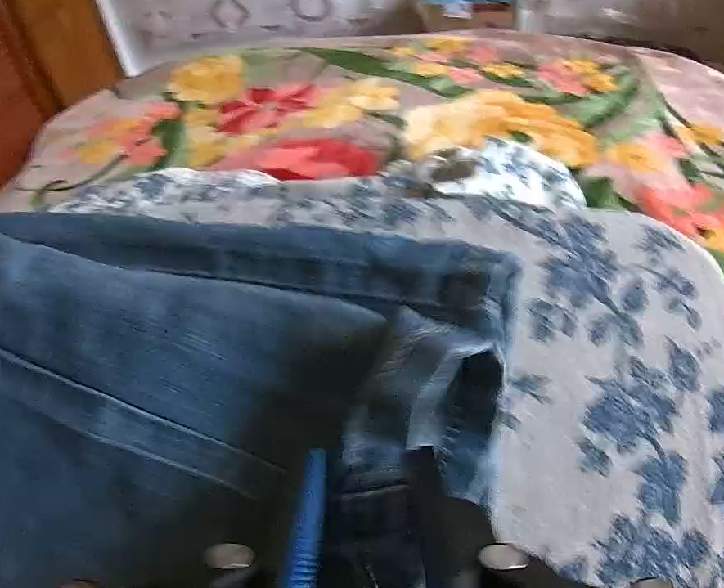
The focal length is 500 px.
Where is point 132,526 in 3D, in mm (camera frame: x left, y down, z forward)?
(64, 63, 120)

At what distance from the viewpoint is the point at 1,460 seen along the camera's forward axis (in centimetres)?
12.9

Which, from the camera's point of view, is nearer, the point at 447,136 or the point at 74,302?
the point at 74,302

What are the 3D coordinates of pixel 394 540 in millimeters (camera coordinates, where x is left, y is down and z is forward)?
(-7, 53, 102)

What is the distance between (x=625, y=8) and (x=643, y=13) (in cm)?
6.5

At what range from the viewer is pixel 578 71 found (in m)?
0.811

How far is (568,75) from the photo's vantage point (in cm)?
79.8

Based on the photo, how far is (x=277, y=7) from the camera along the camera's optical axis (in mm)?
1678

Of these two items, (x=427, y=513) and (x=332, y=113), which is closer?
(x=427, y=513)

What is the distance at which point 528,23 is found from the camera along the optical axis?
151.3 centimetres

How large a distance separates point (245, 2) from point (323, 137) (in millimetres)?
1389

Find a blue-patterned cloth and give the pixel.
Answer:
[639, 366]

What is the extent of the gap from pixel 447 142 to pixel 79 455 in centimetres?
60.0

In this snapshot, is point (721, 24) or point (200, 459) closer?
point (200, 459)

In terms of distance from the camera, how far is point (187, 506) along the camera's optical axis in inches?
4.86

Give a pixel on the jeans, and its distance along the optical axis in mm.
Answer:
[58,399], 139 mm

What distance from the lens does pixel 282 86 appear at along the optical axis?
851 millimetres

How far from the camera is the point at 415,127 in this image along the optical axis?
2.224ft

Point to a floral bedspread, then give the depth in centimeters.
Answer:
(532, 121), 67.3 centimeters

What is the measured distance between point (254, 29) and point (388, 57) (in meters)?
1.135
